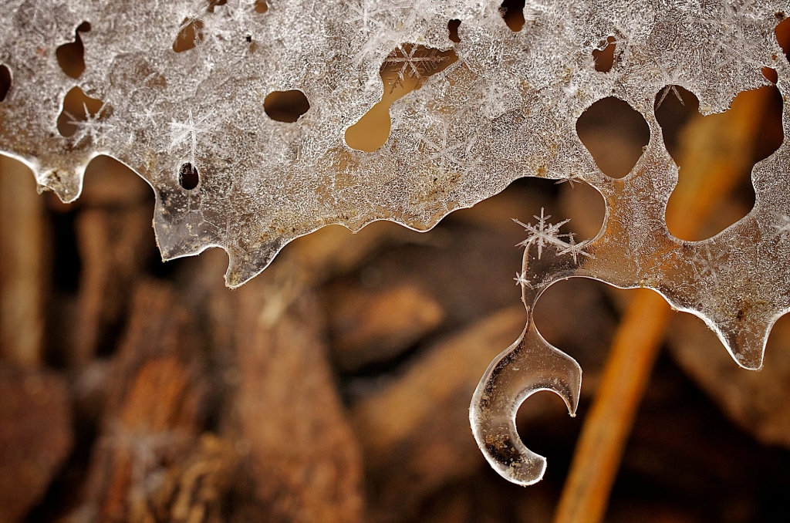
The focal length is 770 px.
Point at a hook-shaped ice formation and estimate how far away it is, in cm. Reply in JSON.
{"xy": [508, 396], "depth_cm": 8.2}
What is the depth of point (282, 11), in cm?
8.3
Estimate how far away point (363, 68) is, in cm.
8.3
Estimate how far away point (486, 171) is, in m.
0.082
